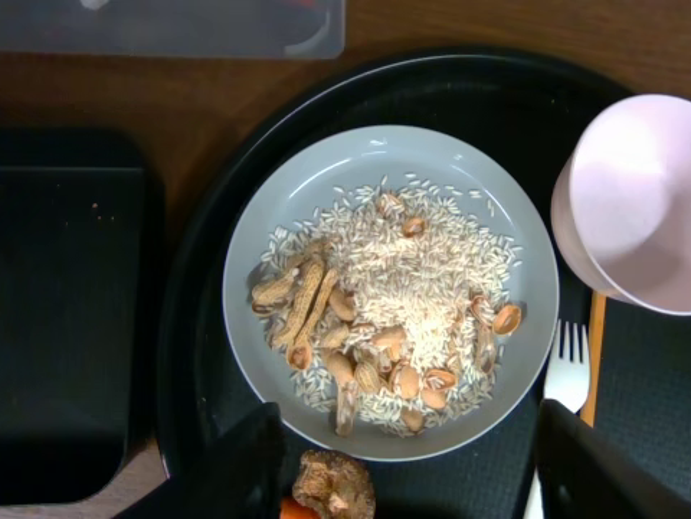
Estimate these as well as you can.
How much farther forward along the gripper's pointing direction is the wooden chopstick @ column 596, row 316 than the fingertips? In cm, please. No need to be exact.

17 centimeters.

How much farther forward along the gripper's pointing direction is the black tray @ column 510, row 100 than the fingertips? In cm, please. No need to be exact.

25 centimeters.

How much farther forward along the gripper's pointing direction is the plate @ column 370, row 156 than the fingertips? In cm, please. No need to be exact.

21 centimeters.

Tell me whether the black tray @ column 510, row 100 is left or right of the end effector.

Right.

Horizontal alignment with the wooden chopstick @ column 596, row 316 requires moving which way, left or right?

Right.

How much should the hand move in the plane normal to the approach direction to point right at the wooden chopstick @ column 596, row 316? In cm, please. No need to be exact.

Move 11 centimeters right and 8 centimeters down.

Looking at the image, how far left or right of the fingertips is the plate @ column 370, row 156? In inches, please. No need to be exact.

Left 1 inch.

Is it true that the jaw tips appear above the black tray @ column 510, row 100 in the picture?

No.

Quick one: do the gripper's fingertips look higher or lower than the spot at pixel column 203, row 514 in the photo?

In the photo, the gripper's fingertips appear higher than the spot at pixel column 203, row 514.

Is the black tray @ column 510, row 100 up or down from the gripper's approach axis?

The gripper should go up.

